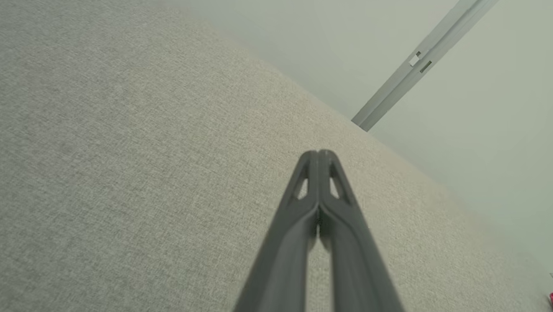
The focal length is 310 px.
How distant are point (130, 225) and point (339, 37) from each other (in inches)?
26.31

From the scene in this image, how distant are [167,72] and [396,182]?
0.328 m

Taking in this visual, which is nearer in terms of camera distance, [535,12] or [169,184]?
[169,184]

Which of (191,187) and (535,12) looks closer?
(191,187)

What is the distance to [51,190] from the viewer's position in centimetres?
18.6

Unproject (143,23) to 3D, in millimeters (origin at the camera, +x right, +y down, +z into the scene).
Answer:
(-150, -150, 350)

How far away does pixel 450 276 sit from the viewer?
334 mm

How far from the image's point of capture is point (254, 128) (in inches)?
12.58

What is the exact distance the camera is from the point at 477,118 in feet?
2.546

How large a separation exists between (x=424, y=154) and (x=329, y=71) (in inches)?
15.29

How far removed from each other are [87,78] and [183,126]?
0.081 meters

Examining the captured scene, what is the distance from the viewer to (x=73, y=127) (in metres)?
0.217

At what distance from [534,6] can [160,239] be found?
87.4cm

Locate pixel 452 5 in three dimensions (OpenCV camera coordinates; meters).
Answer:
(0.401, -0.344, 0.634)

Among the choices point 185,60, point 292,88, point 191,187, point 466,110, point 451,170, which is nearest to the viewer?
point 191,187

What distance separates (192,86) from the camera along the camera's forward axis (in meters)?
0.313

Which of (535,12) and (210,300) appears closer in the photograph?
(210,300)

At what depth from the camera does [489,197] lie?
0.904 metres

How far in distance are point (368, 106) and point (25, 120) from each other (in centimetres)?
74.5

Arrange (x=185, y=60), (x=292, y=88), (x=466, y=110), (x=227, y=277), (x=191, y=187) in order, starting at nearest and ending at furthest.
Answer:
(x=227, y=277)
(x=191, y=187)
(x=185, y=60)
(x=292, y=88)
(x=466, y=110)

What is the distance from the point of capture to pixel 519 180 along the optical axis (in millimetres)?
852

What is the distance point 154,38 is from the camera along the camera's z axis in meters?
0.338

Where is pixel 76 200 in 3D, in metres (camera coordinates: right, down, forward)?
(-0.117, 0.026, 0.190)
